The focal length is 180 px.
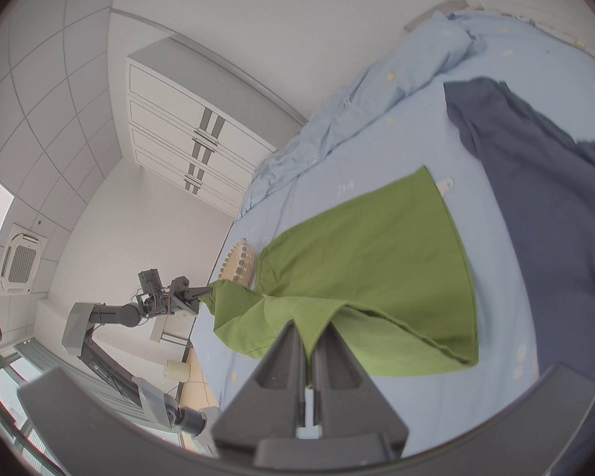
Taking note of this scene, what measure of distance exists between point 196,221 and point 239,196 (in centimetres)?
165.1

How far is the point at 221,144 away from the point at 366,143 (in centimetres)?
139.1

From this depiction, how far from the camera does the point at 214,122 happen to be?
1.19 m

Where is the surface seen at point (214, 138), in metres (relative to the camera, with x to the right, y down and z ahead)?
(-0.711, -0.839, 1.336)

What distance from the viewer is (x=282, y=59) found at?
1.04m

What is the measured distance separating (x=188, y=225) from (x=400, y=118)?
3.60 m

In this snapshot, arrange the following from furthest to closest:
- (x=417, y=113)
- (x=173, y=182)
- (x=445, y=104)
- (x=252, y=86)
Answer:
(x=173, y=182) > (x=252, y=86) > (x=417, y=113) > (x=445, y=104)

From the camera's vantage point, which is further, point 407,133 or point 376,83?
point 376,83

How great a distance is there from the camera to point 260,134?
1.25 metres

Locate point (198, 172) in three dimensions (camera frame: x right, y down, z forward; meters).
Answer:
(-1.135, -0.730, 1.832)

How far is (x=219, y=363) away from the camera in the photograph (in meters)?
0.56

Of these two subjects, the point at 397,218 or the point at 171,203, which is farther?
the point at 171,203

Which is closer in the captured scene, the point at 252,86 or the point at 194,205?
the point at 252,86

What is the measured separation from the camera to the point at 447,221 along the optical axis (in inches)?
7.61

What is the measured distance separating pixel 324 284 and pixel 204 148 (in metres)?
1.73

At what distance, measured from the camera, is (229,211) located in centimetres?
250.8

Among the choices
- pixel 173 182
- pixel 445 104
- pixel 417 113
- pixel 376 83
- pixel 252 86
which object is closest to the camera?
pixel 445 104

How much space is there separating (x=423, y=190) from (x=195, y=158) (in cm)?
200.7

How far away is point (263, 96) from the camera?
134.4cm

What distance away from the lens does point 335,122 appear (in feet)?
1.80

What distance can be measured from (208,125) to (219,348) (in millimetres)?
1520

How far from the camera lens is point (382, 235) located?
0.27 m

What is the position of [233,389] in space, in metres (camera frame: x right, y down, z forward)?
(-0.186, 0.437, 0.421)
